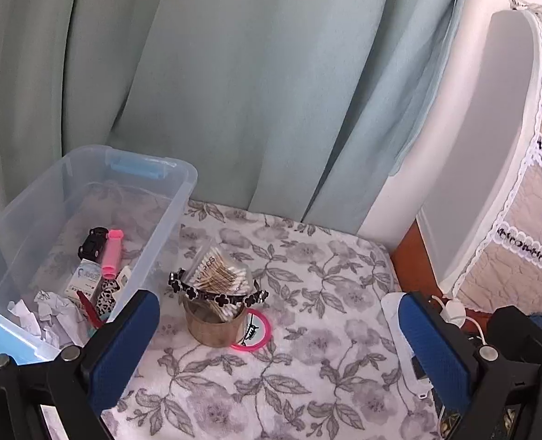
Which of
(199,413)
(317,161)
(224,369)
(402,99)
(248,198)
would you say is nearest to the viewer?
(199,413)

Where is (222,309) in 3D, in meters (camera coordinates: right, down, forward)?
(-0.057, 0.105, 0.318)

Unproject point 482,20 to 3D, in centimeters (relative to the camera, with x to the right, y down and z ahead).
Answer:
(36.5, -34.3, 29.4)

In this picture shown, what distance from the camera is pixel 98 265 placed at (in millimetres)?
370

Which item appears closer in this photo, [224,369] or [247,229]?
[224,369]

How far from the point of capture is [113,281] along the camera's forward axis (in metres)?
0.359

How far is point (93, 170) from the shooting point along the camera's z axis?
0.349 m

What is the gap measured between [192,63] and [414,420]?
596mm

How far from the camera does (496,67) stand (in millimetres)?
296

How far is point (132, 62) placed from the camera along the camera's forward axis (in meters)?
0.346

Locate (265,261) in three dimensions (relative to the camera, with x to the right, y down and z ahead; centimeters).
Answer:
(-0.9, 7.2, 48.9)

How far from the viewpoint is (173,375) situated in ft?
0.984

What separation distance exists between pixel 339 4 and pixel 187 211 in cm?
44.0

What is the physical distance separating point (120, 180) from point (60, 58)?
21.6cm

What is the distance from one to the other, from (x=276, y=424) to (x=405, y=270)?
382 mm

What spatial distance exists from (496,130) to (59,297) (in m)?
0.654

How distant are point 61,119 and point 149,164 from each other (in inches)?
7.69

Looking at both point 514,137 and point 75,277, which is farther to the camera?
point 75,277

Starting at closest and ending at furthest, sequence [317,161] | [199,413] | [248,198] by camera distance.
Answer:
[199,413]
[317,161]
[248,198]

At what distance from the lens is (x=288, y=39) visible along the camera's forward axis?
1.122ft

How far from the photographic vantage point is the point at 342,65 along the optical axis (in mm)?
337

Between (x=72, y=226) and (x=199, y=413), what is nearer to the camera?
(x=199, y=413)

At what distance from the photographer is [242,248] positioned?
1.645 ft
